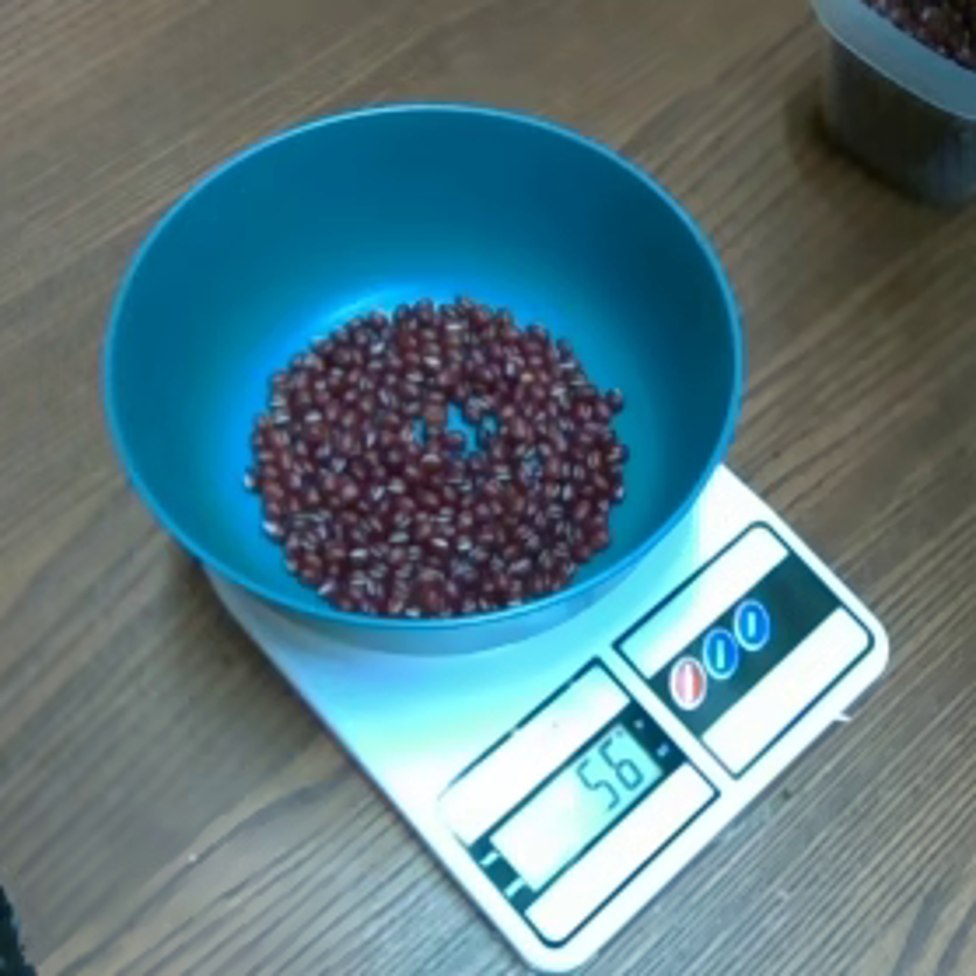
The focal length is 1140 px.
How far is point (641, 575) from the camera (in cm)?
36.1
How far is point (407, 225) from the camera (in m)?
0.363
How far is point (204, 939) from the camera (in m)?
0.326
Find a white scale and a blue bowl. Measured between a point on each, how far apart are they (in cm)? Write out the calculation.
White scale: pixel (568, 750), depth ~ 33.8 cm
Blue bowl: pixel (407, 204), depth ~ 35.8 cm
Difference in the image plane ~ 17.6 cm
Depth difference = 35.8 - 33.8 = 2.0 cm
Distance = sqrt(difference in the image plane**2 + depth difference**2) = sqrt(17.6**2 + 2.0**2) = 17.7 cm
